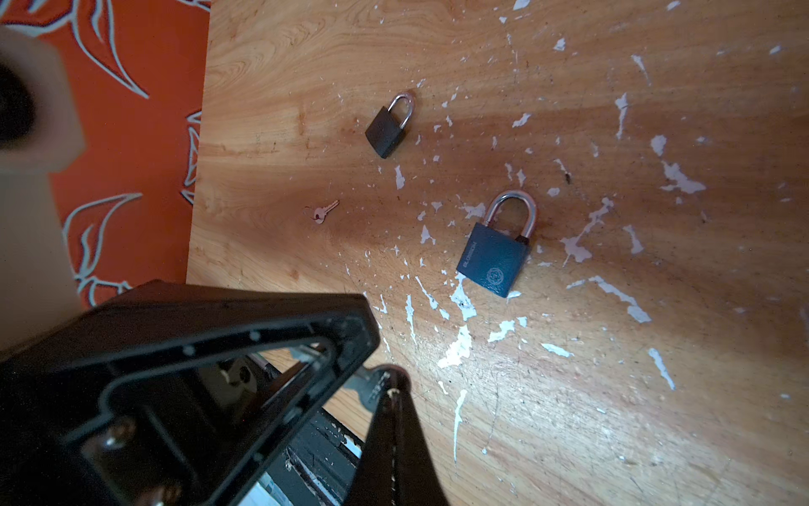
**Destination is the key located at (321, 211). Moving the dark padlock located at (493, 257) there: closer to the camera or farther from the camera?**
farther

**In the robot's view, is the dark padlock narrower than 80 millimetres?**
yes

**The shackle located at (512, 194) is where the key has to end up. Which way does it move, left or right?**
right

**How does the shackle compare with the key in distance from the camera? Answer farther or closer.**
closer

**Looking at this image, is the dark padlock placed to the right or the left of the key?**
right

